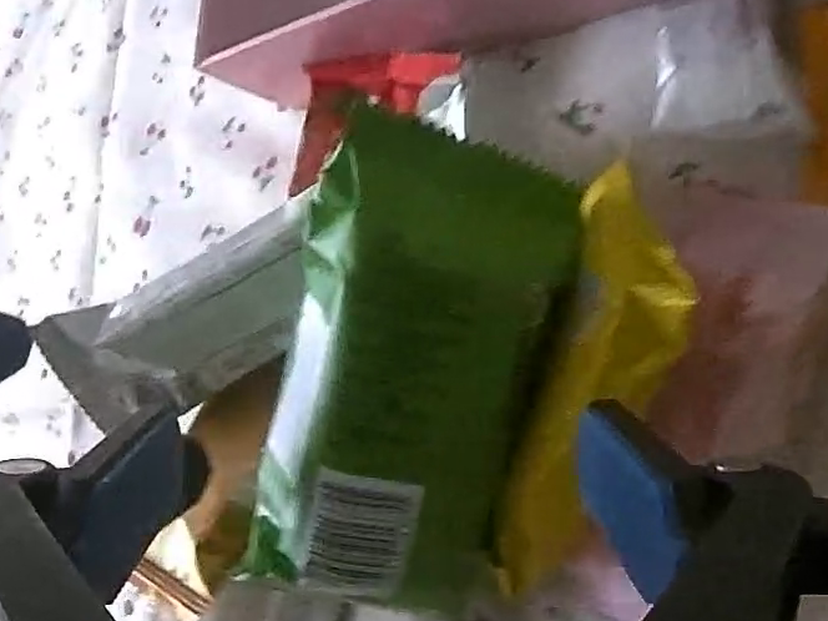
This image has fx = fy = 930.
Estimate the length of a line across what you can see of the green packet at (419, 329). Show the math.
Physical span: about 9.7 cm
Opposite edges: (348, 595), (469, 144)
Apparent span = sqrt((469 - 348)^2 + (595 - 144)^2) = 467 px
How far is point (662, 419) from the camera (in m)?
0.181
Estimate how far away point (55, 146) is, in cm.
44.5
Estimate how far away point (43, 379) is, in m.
0.393
